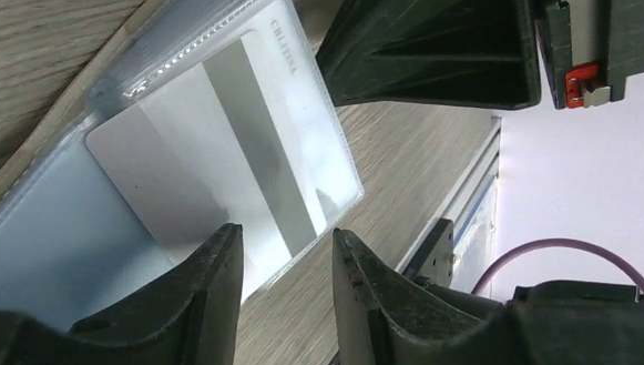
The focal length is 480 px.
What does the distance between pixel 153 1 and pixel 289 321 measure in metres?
0.15

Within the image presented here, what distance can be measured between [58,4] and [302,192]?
0.295ft

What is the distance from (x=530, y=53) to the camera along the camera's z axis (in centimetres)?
12.9

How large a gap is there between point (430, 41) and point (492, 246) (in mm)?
528

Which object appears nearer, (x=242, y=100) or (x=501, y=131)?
(x=242, y=100)

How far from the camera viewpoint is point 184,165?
0.13 meters

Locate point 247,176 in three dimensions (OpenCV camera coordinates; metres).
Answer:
(-0.022, -0.002, 0.143)

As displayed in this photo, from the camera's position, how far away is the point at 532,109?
0.55 meters

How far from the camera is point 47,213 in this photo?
0.11m

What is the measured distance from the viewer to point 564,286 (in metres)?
0.30

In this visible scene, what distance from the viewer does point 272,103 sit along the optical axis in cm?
14.0

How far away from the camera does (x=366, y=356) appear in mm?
79

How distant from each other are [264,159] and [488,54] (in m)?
0.07

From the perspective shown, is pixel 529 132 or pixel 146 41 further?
pixel 529 132

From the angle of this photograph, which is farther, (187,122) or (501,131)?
(501,131)

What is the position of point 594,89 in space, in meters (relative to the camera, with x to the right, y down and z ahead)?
(0.071, -0.024, 0.129)

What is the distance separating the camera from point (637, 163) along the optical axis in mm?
521

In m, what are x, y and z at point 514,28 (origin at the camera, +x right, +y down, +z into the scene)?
(0.048, -0.039, 0.122)

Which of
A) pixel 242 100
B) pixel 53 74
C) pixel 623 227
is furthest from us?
pixel 623 227

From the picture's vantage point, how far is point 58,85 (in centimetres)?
11.3

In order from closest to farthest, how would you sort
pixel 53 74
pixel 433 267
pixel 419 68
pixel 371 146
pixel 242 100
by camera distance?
pixel 53 74, pixel 242 100, pixel 419 68, pixel 371 146, pixel 433 267

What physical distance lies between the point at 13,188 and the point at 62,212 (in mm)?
12

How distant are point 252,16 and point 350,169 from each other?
7.1 cm
